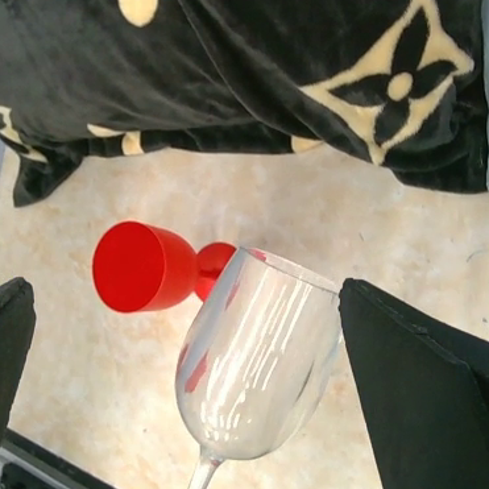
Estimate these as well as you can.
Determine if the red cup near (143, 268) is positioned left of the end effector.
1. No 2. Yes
2.
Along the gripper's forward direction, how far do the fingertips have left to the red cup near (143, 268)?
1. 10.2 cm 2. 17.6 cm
2.
